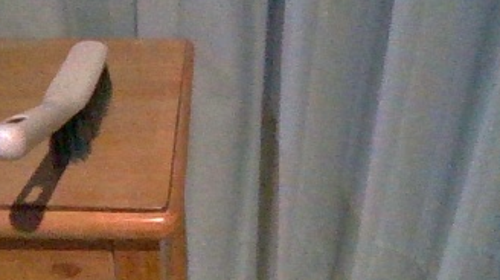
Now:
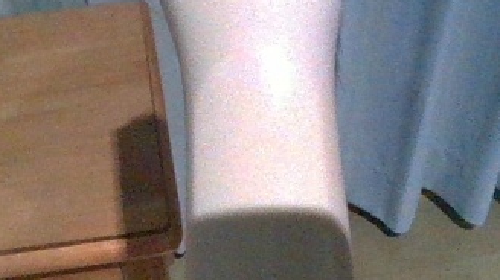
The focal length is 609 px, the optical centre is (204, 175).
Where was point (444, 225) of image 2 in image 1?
out of view
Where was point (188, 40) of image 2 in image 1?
moved
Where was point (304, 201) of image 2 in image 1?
out of view
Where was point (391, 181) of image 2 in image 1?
[423, 268]
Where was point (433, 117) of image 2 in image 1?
[472, 200]
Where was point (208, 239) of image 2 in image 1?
moved
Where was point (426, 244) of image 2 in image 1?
out of view
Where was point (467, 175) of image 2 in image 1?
out of view
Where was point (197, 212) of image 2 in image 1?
moved
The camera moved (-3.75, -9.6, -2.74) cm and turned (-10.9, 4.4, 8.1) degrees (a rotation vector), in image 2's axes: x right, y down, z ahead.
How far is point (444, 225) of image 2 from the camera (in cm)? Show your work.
Same point in image 1: out of view, so can't triangulate
Depth: about 114.2 cm
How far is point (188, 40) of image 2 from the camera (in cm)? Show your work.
Same point in image 1: it moved, so can't triangulate
Depth: about 9.6 cm
